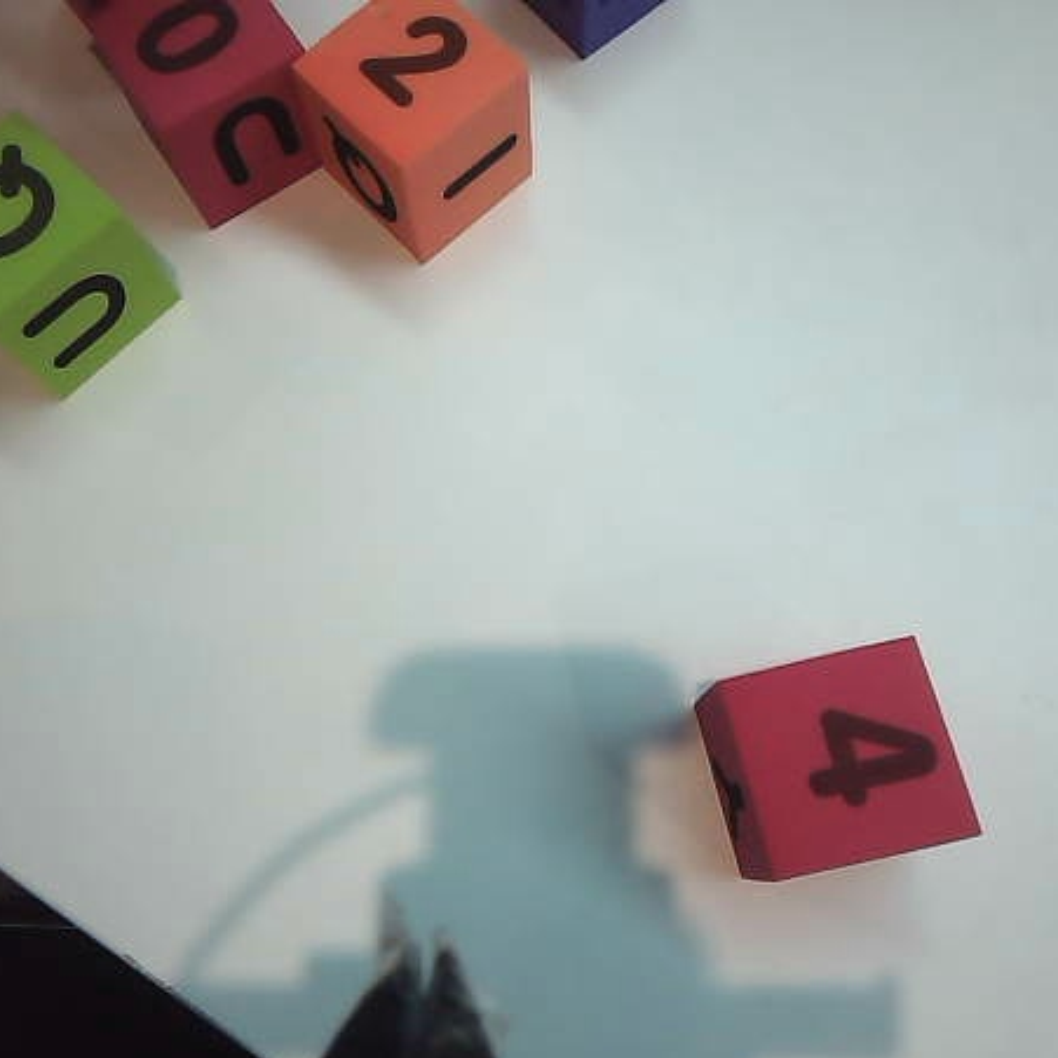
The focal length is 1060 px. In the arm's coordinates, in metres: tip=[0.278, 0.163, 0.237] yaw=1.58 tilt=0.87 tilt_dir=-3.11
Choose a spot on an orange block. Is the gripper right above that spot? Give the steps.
Orange block: at (411, 92)
Spot straight below the gripper: (512, 930)
Gap right in the image: about -0.033 m
Gap up in the image: about 0.231 m
Image right, in the arm's axes = (cos(yaw), sin(yaw)) = (cos(1.58), sin(1.58)) = (-0.009, 1.000)
Image up, in the arm's axes = (-sin(yaw), cos(yaw)) = (-1.000, -0.009)
Move = gap right * image right + gap up * image up = -0.033 * (-0.009, 1.000) + 0.231 * (-1.000, -0.009) = (-0.231, -0.035) m
Goal = tip + move = (0.278, 0.163) + (-0.231, -0.035) = (0.047, 0.128) m
Length of the move = sqrt((-0.231)^2 + (-0.035)^2) = 0.234 m
Lined up (within 0.02 m)? 0.234 >= 0.02, so no
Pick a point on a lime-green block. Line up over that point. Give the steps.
Lime-green block: at (104, 294)
Spot straight below the gripper: (512, 930)
Gap right in the image: about -0.127 m
Gap up in the image: about 0.179 m
Image right, in the arm's axes = (cos(yaw), sin(yaw)) = (cos(1.58), sin(1.58)) = (-0.009, 1.000)
Image up, in the arm's axes = (-sin(yaw), cos(yaw)) = (-1.000, -0.009)
Move = gap right * image right + gap up * image up = -0.127 * (-0.009, 1.000) + 0.179 * (-1.000, -0.009) = (-0.178, -0.129) m
Goal = tip + move = (0.278, 0.163) + (-0.178, -0.129) = (0.100, 0.034) m
Length of the move = sqrt((-0.178)^2 + (-0.129)^2) = 0.220 m
Lined up before the move (within 0.02 m)? 0.220 >= 0.02, so no
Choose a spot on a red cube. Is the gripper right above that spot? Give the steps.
Red cube: at (829, 749)
Spot straight below the gripper: (512, 930)
Gap right in the image: about 0.077 m
Gap up in the image: about 0.044 m
Image right, in the arm's axes = (cos(yaw), sin(yaw)) = (cos(1.58), sin(1.58)) = (-0.009, 1.000)
Image up, in the arm's axes = (-sin(yaw), cos(yaw)) = (-1.000, -0.009)
Move = gap right * image right + gap up * image up = 0.077 * (-0.009, 1.000) + 0.044 * (-1.000, -0.009) = (-0.045, 0.077) m
Goal = tip + move = (0.278, 0.163) + (-0.045, 0.077) = (0.233, 0.240) m
Length of the move = sqrt((-0.045)^2 + 0.077^2) = 0.089 m
Lined up (within 0.02 m)? 0.089 >= 0.02, so no
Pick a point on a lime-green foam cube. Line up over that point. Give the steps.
Lime-green foam cube: at (17, 233)
Spot straight below the gripper: (512, 930)
Gap right in the image: about -0.143 m
Gap up in the image: about 0.184 m
Image right, in the arm's axes = (cos(yaw), sin(yaw)) = (cos(1.58), sin(1.58)) = (-0.009, 1.000)
Image up, in the arm's axes = (-sin(yaw), cos(yaw)) = (-1.000, -0.009)
Move = gap right * image right + gap up * image up = -0.143 * (-0.009, 1.000) + 0.184 * (-1.000, -0.009) = (-0.183, -0.145) m
Goal = tip + move = (0.278, 0.163) + (-0.183, -0.145) = (0.095, 0.018) m
Length of the move = sqrt((-0.183)^2 + (-0.145)^2) = 0.233 m
Lined up before the move (within 0.02 m)? 0.233 >= 0.02, so no
